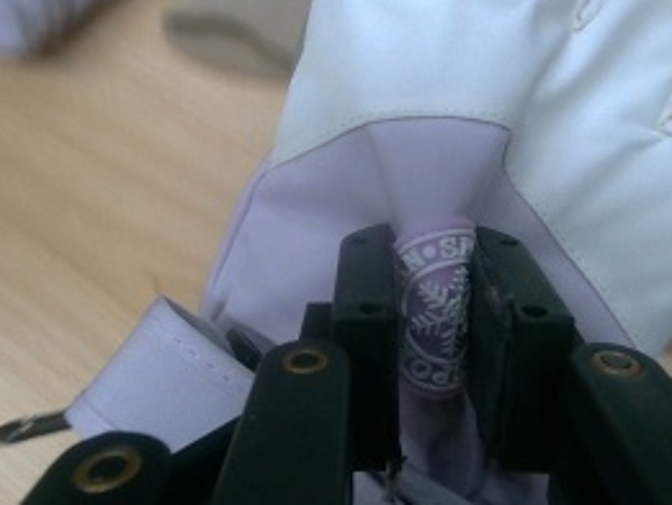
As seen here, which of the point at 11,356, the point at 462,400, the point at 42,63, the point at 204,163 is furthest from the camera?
the point at 42,63

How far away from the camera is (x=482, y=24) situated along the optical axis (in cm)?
9.6

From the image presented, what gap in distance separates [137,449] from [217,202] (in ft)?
0.464

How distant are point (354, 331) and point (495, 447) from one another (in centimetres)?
2.8

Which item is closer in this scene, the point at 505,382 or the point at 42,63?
the point at 505,382

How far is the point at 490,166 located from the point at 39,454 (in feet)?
0.488

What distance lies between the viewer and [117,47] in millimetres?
226

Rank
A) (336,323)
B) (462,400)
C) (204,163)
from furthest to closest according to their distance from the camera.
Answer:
(204,163) → (462,400) → (336,323)

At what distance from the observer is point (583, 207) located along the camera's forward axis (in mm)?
114

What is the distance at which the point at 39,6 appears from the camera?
0.213m

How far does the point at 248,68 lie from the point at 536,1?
0.141 metres

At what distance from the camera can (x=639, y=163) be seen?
113 mm

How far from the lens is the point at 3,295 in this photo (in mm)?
186

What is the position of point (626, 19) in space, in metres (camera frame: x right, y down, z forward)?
(0.057, -0.046, 0.106)

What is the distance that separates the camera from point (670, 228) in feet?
0.381

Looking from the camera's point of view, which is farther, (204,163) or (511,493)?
(204,163)

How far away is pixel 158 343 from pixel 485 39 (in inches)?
2.96

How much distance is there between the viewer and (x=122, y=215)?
0.639ft

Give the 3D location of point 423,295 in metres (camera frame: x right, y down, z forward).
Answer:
(0.015, 0.007, 0.096)

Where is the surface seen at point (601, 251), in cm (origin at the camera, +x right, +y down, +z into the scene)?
(5.7, 0.0, 11.6)

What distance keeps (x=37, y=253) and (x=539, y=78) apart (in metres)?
0.166

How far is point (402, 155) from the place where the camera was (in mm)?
100

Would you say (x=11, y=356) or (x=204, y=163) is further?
(x=204, y=163)
